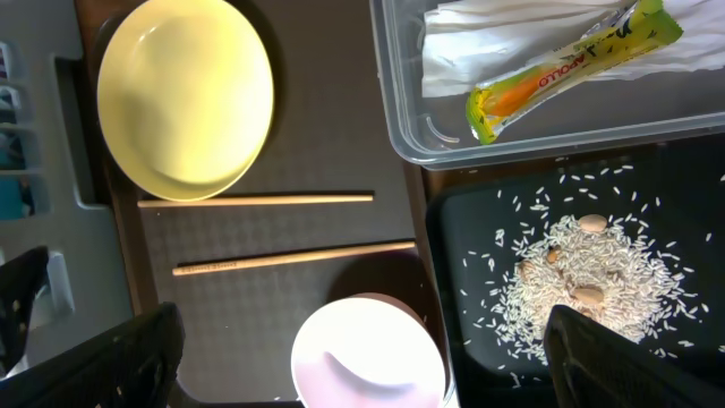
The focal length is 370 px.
how much further does the gripper need to advance to be level with the black tray at (677,171)

0.176 m

Where does the black tray at (677,171) sit laterally compared with the fingertips?

right by 0.227 m

